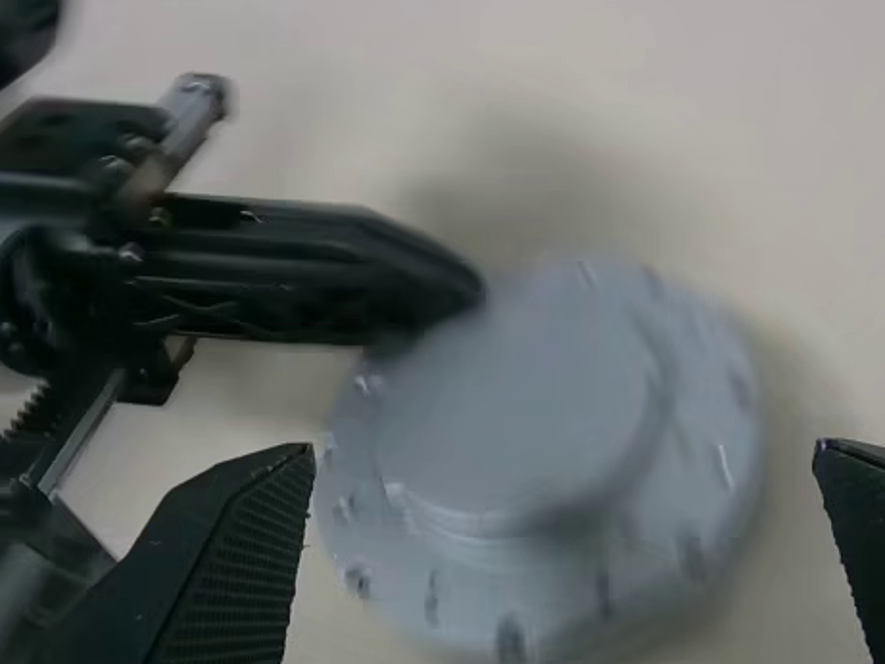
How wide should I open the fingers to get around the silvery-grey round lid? 9.1 centimeters.
